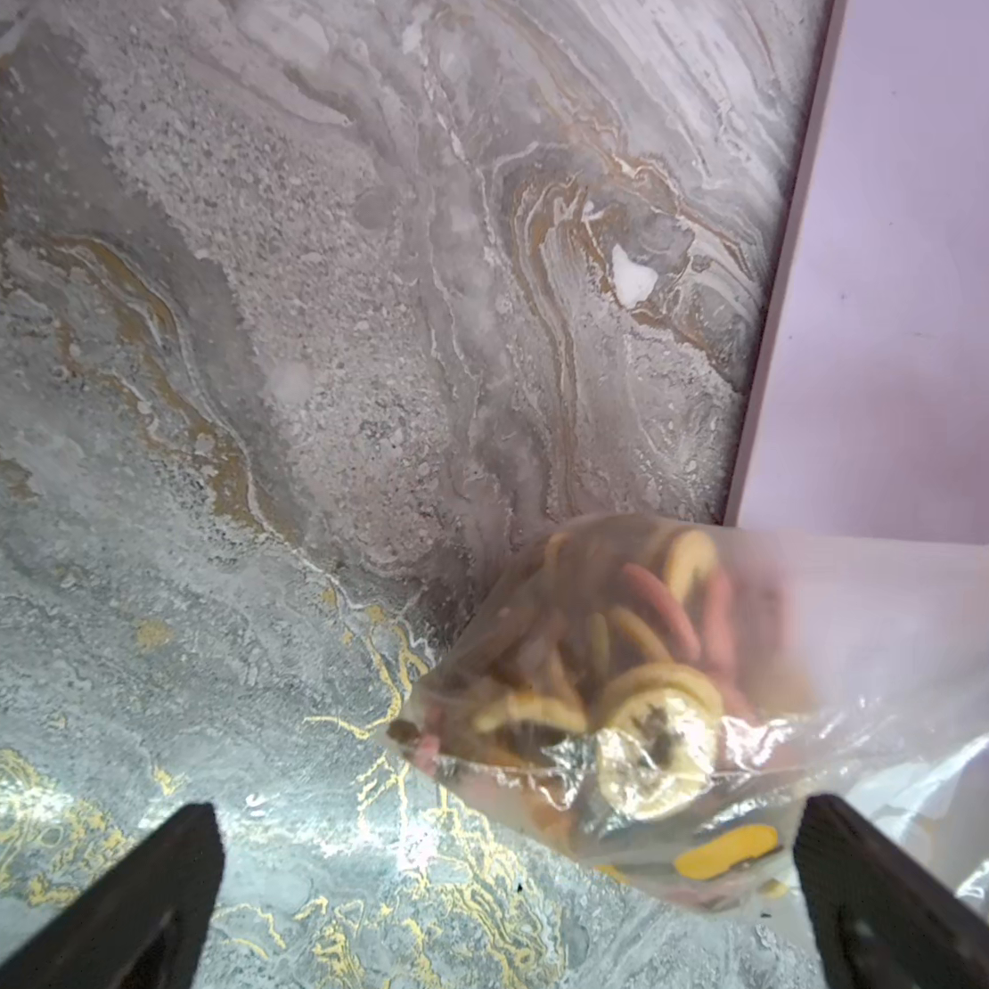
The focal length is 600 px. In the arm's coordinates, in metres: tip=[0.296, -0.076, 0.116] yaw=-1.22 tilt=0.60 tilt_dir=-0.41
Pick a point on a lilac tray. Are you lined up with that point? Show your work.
Lilac tray: at (944, 364)
Spot straight below the gripper: (372, 646)
Gap right in the image ≈ 0.278 m
Gap up in the image ≈ 0.096 m
Image right, in the arm's axes = (cos(yaw), sin(yaw)) = (cos(-1.22), sin(-1.22)) = (0.344, -0.939)
Image up, in the arm's axes = (-sin(yaw), cos(yaw)) = (0.939, 0.344)
Move = gap right × image right + gap up × image up = 0.278 × (0.344, -0.939) + 0.096 × (0.939, 0.344) = (0.186, -0.228) m
New position = tip + move = (0.296, -0.076) + (0.186, -0.228) = (0.482, -0.304) m
Distance to move = √(0.186² + (-0.228)²) = 0.294 m
Lined up (within 0.02 m)? 0.294 ≥ 0.02, so no
